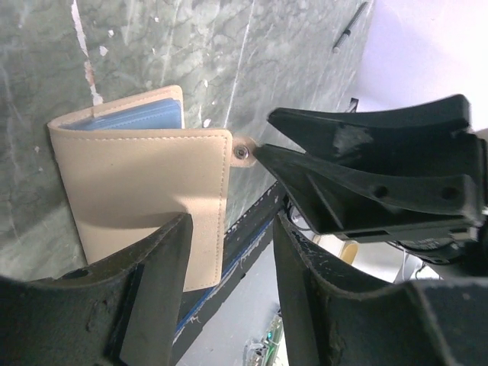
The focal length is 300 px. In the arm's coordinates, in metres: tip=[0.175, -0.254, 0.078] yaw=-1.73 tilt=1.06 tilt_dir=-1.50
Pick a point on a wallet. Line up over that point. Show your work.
Wallet: at (136, 169)
Spot straight below the gripper: (218, 210)
Offset right in the image ≈ -0.021 m
Offset up in the image ≈ 0.028 m
Image right, in the arm's axes = (cos(yaw), sin(yaw)) = (cos(-1.73), sin(-1.73)) = (-0.159, -0.987)
Image up, in the arm's axes = (-sin(yaw), cos(yaw)) = (0.987, -0.159)
Move = offset right × image right + offset up × image up = -0.021 × (-0.159, -0.987) + 0.028 × (0.987, -0.159) = (0.031, 0.016) m
New position = tip + move = (0.175, -0.254) + (0.031, 0.016) = (0.206, -0.238) m
Distance to move = √(0.031² + 0.016²) = 0.035 m
Lined up to begin with (within 0.02 m)? 0.035 ≥ 0.02, so no
